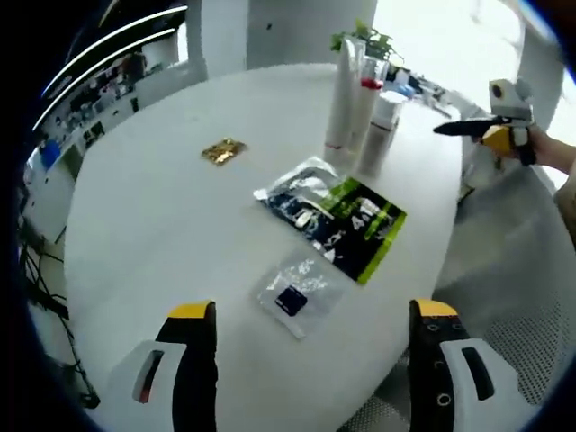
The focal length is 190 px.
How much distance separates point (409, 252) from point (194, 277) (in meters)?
0.231

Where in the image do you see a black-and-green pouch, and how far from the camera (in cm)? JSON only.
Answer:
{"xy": [335, 216], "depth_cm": 21.1}

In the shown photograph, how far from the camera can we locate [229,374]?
11.1cm

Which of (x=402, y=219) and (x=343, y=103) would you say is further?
(x=402, y=219)

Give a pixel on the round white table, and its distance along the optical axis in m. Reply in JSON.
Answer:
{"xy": [153, 225], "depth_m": 0.188}

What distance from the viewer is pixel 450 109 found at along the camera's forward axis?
845 mm

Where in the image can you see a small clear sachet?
(292, 293)

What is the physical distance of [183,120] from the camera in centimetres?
37.6

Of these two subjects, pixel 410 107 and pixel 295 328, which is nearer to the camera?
pixel 295 328

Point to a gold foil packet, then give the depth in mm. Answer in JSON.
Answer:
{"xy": [224, 149], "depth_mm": 284}

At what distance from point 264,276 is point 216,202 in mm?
113

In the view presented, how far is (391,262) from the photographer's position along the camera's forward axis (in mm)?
186

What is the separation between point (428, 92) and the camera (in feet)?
2.549

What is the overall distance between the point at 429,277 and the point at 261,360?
0.191 m

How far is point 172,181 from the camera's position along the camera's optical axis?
236 millimetres

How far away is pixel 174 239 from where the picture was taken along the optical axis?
18.0 centimetres

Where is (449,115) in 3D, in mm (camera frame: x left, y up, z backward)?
(-747, 553, -665)

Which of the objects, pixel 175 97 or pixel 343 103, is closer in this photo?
pixel 343 103

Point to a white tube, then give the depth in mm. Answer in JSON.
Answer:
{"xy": [341, 95], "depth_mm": 186}

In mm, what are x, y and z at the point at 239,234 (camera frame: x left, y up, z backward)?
(70, -13, -193)

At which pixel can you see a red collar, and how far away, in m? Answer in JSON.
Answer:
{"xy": [370, 83], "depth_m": 0.198}

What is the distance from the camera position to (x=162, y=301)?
138 millimetres

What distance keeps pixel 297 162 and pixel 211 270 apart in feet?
0.616
